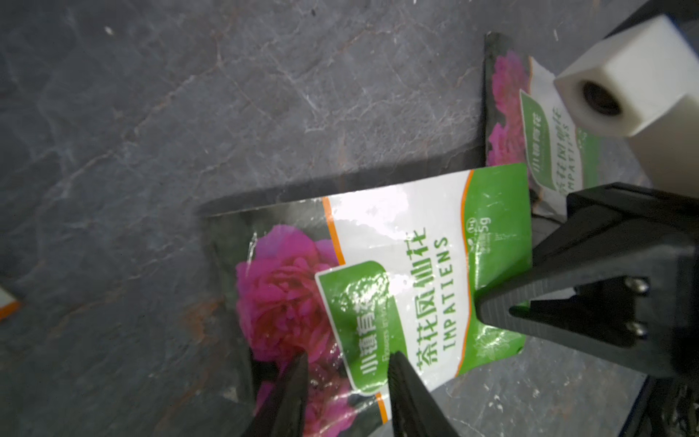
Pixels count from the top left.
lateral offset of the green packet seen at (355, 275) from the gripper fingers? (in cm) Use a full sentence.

Seen from the wrist camera, the green packet seen at (355, 275) is offset from the fingertips by 0.3 cm to the right.

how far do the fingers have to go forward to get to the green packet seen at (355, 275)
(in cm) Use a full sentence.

Counting only the direction the gripper points, the green packet seen at (355, 275) is ahead of the jaw tips by 1.7 cm.

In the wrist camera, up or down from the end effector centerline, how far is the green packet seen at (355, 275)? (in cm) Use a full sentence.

The TCP, moving up or down in the tool frame to center on the green packet seen at (355, 275), needs to go 2.5 cm up.

